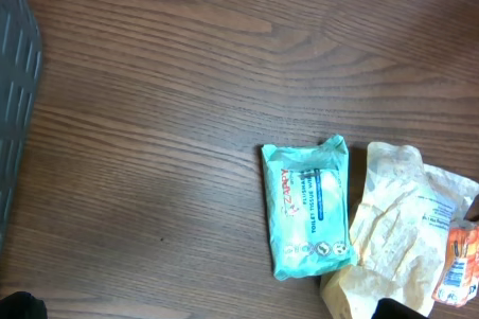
Input: How far sideways must you move the gripper to be aligned with the teal packet at (305,171)?
a. 8.9 centimetres left
b. 8.9 centimetres right
Output: b
Input: Give me the fingertip distance to the orange packet at (456,287).
a. 15.9 centimetres
b. 32.0 centimetres
c. 3.9 centimetres
d. 7.9 centimetres
Output: b
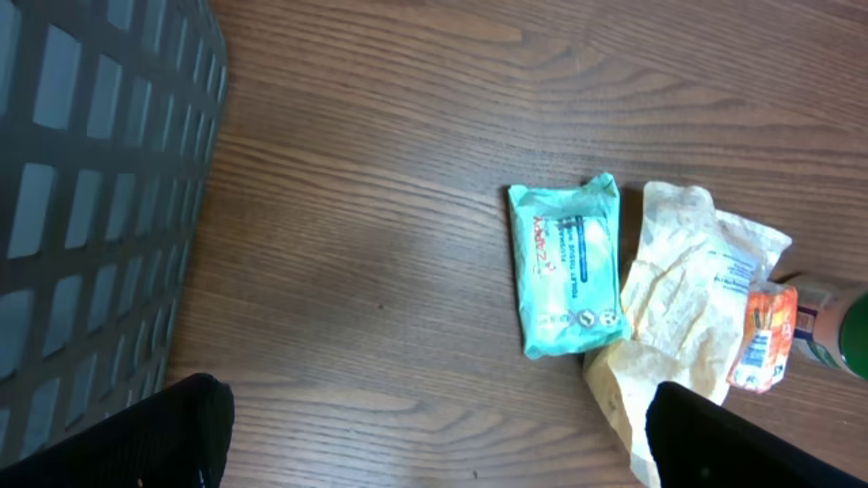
Input: How far sideways must you move the gripper to be aligned with the orange packet at (773,298)?
a. 23.7 centimetres left
b. 23.7 centimetres right
Output: b
Input: Give me the fingertip distance to the teal packet at (564,218).
a. 7.8 centimetres
b. 23.5 centimetres
c. 4.5 centimetres
d. 13.5 centimetres
Output: b
